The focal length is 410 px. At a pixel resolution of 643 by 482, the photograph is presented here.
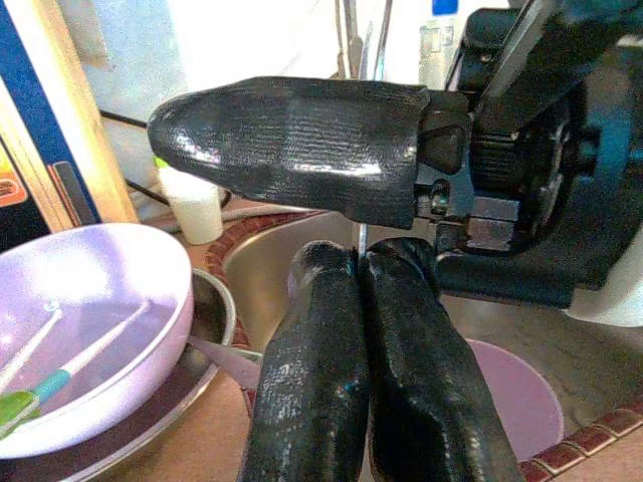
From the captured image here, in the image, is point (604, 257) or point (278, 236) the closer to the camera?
point (604, 257)

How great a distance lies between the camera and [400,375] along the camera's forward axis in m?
0.06

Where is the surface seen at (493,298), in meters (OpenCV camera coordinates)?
(0.041, 0.014, 0.098)

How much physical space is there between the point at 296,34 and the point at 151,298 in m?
0.34

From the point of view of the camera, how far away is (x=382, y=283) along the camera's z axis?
0.281ft

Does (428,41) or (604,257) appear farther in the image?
(428,41)

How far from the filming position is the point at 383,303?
76mm

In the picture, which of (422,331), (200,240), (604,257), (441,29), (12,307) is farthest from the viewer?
(441,29)

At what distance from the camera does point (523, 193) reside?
3.58 inches

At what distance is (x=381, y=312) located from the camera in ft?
0.24

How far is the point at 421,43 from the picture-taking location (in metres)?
0.49

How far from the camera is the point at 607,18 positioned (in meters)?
0.05

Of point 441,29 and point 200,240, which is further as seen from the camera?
point 441,29

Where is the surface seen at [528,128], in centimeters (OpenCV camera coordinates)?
(4.4, -2.4, 8.7)

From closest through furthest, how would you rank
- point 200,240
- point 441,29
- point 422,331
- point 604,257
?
point 422,331, point 604,257, point 200,240, point 441,29

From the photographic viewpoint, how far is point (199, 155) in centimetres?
9.4

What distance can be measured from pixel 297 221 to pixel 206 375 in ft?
0.80

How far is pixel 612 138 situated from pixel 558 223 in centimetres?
1.9

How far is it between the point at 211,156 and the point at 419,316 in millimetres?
58

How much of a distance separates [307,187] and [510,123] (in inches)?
1.75

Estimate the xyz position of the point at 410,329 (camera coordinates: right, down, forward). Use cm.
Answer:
(1.4, 1.4, 6.5)

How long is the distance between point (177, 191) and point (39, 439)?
23.3 centimetres

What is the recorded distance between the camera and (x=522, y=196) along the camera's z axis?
0.299ft
